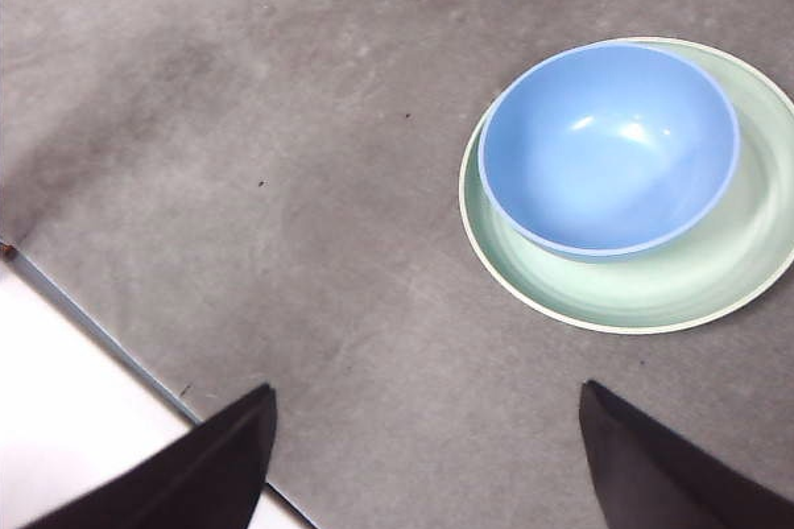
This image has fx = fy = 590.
Say whether the arm needs to shift left or right to align with the blue bowl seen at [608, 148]. right
Which way is the green plate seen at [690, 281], left or right of the gripper jaws? right
What forward advance puts the fingertips level with the blue bowl (cm)? approx. 28.5 centimeters
Would the hand remain short of the green plate following a 50 centimeters forward move along its axis? nope
